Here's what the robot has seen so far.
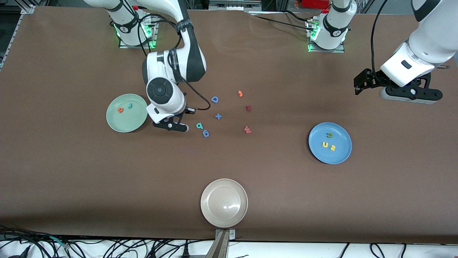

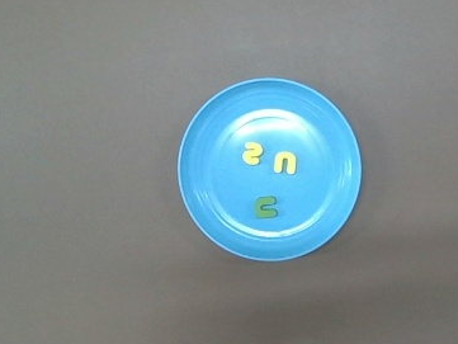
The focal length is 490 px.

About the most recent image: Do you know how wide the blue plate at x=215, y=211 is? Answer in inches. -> 7.8 inches.
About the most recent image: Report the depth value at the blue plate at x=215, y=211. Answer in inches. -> 21.6 inches.
